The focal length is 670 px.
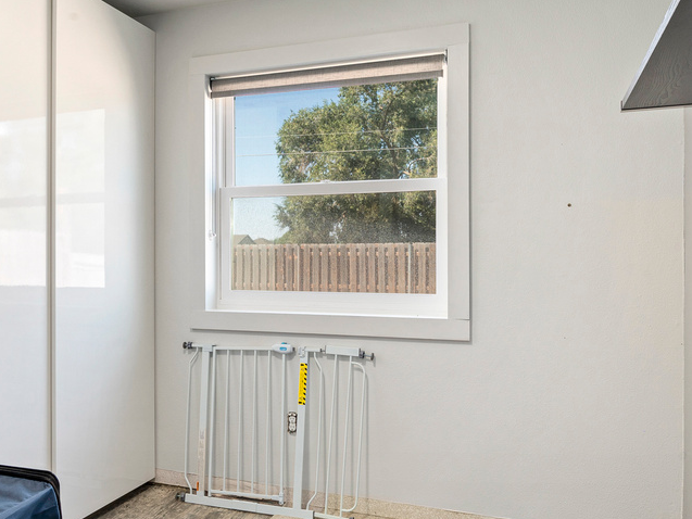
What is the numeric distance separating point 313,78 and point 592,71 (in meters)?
1.18

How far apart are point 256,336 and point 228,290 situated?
0.32 meters

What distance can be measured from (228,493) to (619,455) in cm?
169

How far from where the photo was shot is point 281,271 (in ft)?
10.8

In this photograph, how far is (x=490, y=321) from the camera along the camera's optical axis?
9.52 feet

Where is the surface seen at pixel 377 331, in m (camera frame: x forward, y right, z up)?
(3.01, 0.13, -0.32)

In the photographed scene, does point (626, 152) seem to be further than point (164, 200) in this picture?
No

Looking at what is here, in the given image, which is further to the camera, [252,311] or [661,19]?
[252,311]

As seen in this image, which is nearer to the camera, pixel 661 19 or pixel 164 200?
pixel 661 19

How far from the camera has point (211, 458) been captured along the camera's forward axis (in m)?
3.17

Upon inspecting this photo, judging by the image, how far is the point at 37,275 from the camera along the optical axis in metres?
2.51

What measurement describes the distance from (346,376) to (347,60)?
4.68ft

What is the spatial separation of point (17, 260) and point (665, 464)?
2.57 metres

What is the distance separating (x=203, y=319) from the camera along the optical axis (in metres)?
3.22

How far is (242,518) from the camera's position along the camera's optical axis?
9.60 ft

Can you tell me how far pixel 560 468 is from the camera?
280 centimetres

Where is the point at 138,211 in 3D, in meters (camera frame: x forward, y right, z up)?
(3.16, -1.00, 0.23)

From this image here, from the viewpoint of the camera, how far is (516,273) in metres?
2.87

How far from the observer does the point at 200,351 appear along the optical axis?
324 cm

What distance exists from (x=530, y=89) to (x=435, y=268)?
33.1 inches

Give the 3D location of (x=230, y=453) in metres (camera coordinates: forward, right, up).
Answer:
(3.19, -0.56, -0.94)
